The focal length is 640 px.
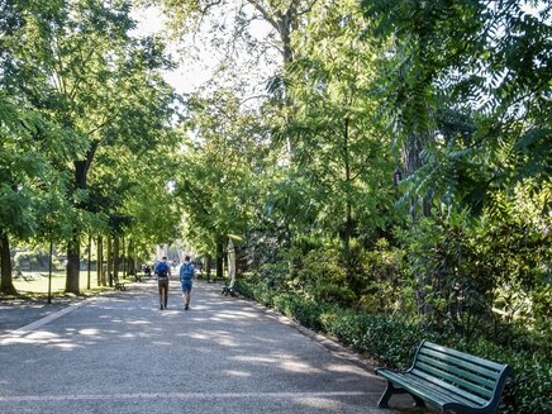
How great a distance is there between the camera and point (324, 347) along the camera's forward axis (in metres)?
12.3

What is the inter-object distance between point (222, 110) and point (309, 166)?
402 inches

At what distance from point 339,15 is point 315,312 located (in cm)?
660

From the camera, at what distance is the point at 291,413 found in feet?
22.9

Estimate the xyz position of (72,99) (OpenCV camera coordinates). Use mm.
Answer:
(-8751, -4609, 27582)

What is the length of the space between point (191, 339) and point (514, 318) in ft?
21.1

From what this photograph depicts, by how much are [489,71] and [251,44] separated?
1915 centimetres

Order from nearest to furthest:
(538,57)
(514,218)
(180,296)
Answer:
(538,57)
(514,218)
(180,296)

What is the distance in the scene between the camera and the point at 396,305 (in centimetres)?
1271

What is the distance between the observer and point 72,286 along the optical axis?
30.6 meters

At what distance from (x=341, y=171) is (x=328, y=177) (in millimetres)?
318

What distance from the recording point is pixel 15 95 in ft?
55.0

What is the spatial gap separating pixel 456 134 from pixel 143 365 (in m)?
6.14

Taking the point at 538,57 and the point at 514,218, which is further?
the point at 514,218

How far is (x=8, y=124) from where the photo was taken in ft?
40.7

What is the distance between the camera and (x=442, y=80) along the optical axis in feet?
20.8

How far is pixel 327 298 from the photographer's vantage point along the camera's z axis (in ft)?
54.2

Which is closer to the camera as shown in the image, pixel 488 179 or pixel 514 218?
pixel 488 179

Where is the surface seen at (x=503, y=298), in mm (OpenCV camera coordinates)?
(3533, 1433, 10169)

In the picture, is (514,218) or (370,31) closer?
(370,31)

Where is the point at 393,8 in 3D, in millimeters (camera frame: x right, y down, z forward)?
(1063, -1811, 6104)

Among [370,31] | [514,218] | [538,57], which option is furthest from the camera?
[514,218]

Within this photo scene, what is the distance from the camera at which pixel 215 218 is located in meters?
33.0
